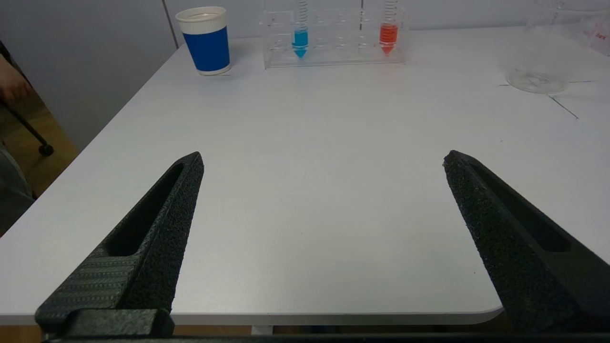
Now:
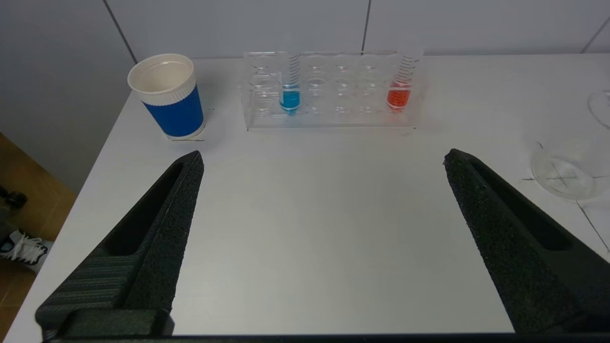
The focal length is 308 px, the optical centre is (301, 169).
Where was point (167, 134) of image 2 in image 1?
[199, 69]
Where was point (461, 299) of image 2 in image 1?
[446, 145]
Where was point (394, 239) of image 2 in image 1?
[388, 117]
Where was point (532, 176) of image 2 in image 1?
[507, 83]
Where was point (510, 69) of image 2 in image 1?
[489, 34]
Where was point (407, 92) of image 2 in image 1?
[395, 28]
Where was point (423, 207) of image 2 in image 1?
[413, 101]
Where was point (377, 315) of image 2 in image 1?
[373, 155]
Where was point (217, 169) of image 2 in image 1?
[239, 88]
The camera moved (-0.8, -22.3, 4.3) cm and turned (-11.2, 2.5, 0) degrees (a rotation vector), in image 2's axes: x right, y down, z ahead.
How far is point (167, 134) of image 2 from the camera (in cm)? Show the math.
Same point in image 1: (199, 69)
Lens distortion: small
Corrected for the turn = (199, 69) rotated by (11.2, -2.5, 0) degrees = (174, -5)
Shift in y = -5 - 134 = -139 px
Pixels from centre = -5 - 169 = -174 px
Depth = (focal length * move down - pixels from centre * move ahead) / shift = (308 * (-22.3) - (-174) * 4.3) / (-139) = (-6868.4 - (-748.2)) / (-139) = -6120.2 / (-139) = 44.0 cm
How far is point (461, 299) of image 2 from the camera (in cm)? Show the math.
Same point in image 1: (446, 145)
Lens distortion: small
Corrected for the turn = (446, 145) rotated by (11.2, -2.5, 0) degrees = (435, 84)
Shift in y = 84 - 299 = -215 px
Pixels from centre = 84 - 169 = -85 px
Depth = (focal length * move down - pixels from centre * move ahead) / shift = (308 * (-22.3) - (-85) * 4.3) / (-215) = (-6868.4 - (-365.5)) / (-215) = -6502.9 / (-215) = 30.2 cm
